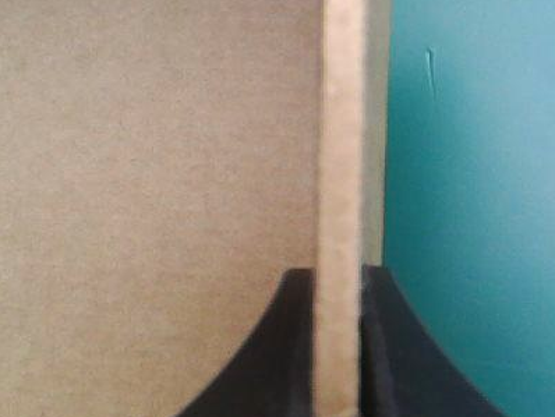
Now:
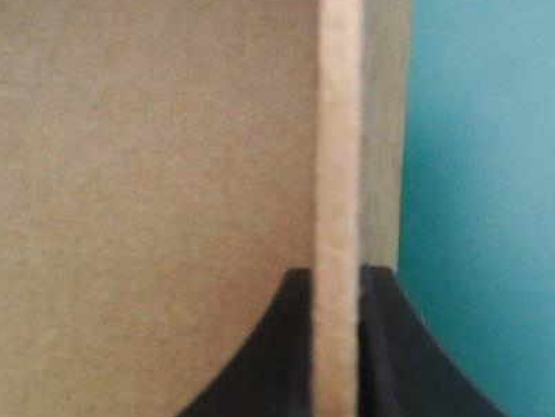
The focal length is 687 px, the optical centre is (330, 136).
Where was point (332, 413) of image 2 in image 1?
moved
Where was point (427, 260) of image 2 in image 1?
hidden
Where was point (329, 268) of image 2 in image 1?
moved
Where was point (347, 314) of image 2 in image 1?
moved
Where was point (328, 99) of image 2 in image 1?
moved
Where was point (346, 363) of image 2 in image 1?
moved
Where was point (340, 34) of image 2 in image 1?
moved
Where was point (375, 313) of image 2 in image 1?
on the gripper
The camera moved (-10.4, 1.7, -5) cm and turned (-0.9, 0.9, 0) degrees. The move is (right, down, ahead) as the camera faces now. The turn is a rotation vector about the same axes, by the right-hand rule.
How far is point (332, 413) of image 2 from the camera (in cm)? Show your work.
Match in image 1: it moved, so can't triangulate
Depth ≈ 8.7 cm
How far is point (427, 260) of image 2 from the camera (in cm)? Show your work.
Match in image 1: hidden, so can't triangulate
Depth ≈ 31.1 cm
